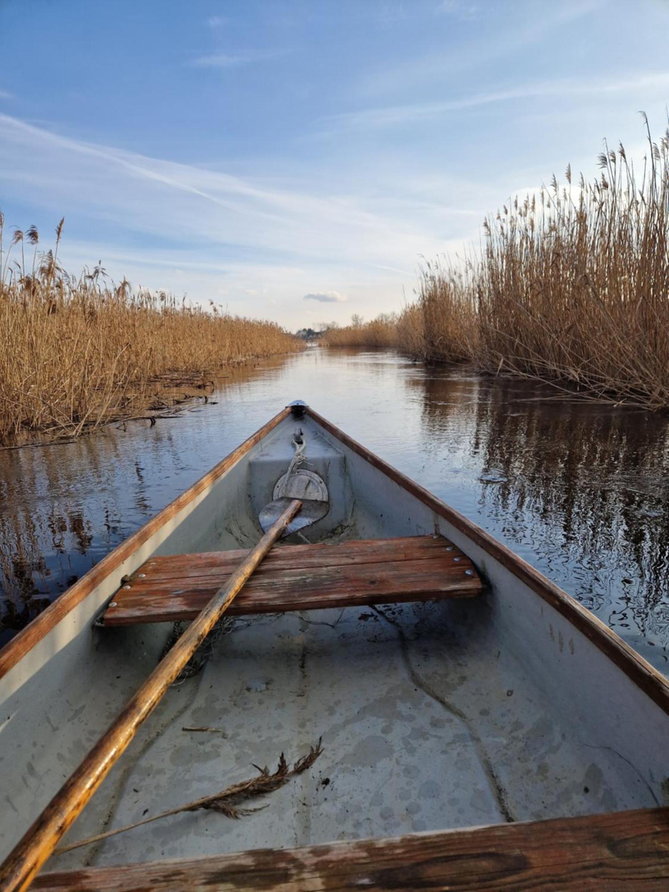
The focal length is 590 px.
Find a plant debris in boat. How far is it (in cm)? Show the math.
Position in the image: (225, 796)
Endpoints: (53, 852), (321, 751)
Size in the image = √((321 - 53)² + (852 - 751)²) = 286 px
Actual size ≈ 45.0 cm
Distance from the camera = focal length · actual size / size in the image = 590 · 45.0 / 286 = 92.8 cm
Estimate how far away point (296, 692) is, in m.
1.155
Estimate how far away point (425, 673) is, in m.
1.179
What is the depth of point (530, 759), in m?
0.952
